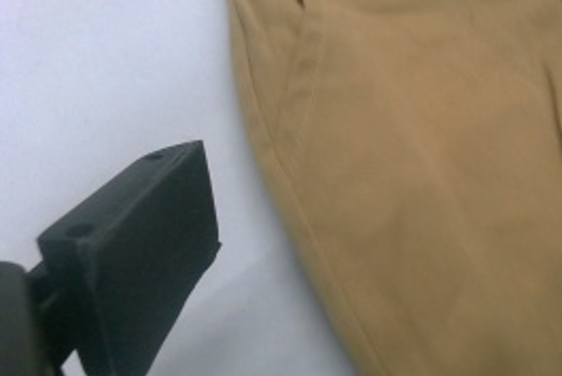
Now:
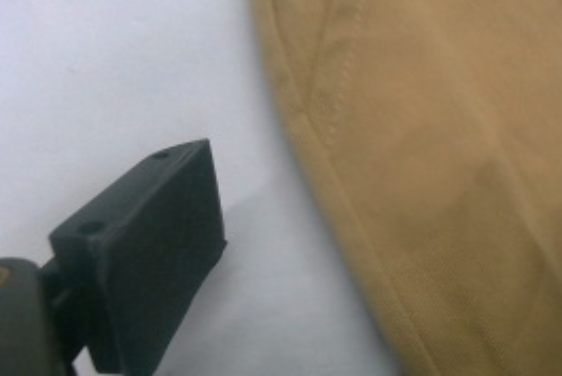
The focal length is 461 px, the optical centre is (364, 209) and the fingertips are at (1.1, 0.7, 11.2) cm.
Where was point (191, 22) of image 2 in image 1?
[186, 78]
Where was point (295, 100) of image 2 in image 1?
[265, 139]
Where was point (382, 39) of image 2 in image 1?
[338, 87]
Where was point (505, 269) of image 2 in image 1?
[436, 274]
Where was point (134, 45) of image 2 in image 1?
[139, 98]
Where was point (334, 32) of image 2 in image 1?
[297, 83]
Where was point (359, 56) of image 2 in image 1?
[317, 101]
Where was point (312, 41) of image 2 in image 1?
[279, 89]
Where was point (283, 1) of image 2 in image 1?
[256, 57]
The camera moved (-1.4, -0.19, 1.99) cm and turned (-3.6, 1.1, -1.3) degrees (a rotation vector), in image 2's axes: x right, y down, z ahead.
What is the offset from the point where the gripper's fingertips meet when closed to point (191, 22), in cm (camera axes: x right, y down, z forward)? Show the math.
In image 1: (186, 78)
Lens distortion: small
Corrected for the turn = (186, 78) rotated by (3.6, -1.1, 1.3) degrees = (175, 41)
Shift in y = 41 - 22 = 19 px
Pixels from centre = 41 - 209 = -168 px
Depth = (focal length * move down - pixels from centre * move ahead) / shift = (461 * (-0.19) - (-168) * 1.99) / 19 = (-87.59 - (-334.32)) / 19 = 246.73 / 19 = 13.0 cm
Right of the camera = (x - centre x) * depth / focal length = (191 - 364) * 13.0 / 461 = -4.9 cm
Down from the camera = (y - centre y) * depth / focal length = (22 - 209) * 13.0 / 461 = -5.3 cm
From the fingertips = (right, down, depth) - fingertips = (-4.9, -5.3, 13.0) - (1.1, 0.7, 11.2) = (-6.0, -6.0, 1.8) cm
Between the fingers? no
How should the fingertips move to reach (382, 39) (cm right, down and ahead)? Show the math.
In image 1: (338, 87)
Lens distortion: small
Corrected for the turn = (338, 87) rotated by (3.6, -1.1, 1.3) degrees = (332, 55)
Shift in x = 332 - 382 = -50 px
Pixels from centre = 332 - 364 = -32 px
Depth = (focal length * move right - pixels from centre * move ahead) / shift = (461 * (-1.4) - (-32) * 1.99) / (-50) = (-645.4 - (-63.68)) / (-50) = -581.72 / (-50) = 11.6 cm
Right of the camera = (x - centre x) * depth / focal length = (382 - 364) * 11.6 / 461 = 0.5 cm
Down from the camera = (y - centre y) * depth / focal length = (39 - 209) * 11.6 / 461 = -4.3 cm
From the fingertips = (right, down, depth) - fingertips = (0.5, -4.3, 11.6) - (1.1, 0.7, 11.2) = (-0.6, -5.0, 0.4) cm
Between the fingers? no
